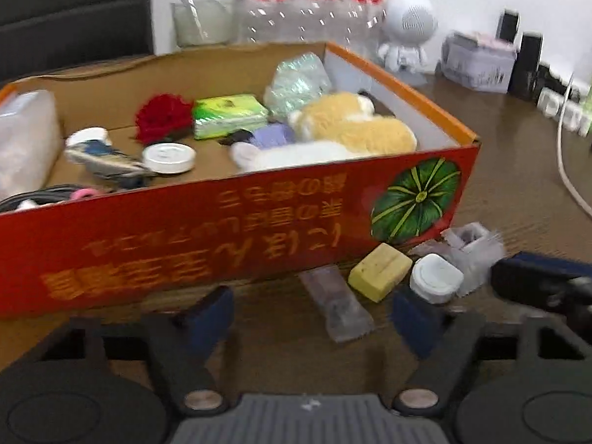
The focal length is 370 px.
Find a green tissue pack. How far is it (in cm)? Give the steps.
Pixel: (228, 116)
Edge pixels: (194, 120), (268, 111)
Apparent span = sqrt((268 - 194)^2 + (120 - 111)^2) = 75 px
Real span ≈ 6.5 cm
Depth = focal length * real span / apparent span = 370 * 6.5 / 75 = 32.1 cm
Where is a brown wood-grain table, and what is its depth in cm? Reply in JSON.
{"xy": [511, 166], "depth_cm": 32.3}
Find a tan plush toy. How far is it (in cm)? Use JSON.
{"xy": [354, 127], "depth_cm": 21.8}
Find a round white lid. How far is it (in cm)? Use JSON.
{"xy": [167, 158], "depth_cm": 25.6}
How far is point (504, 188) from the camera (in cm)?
28.8
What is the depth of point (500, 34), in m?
0.55
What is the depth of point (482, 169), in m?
0.31
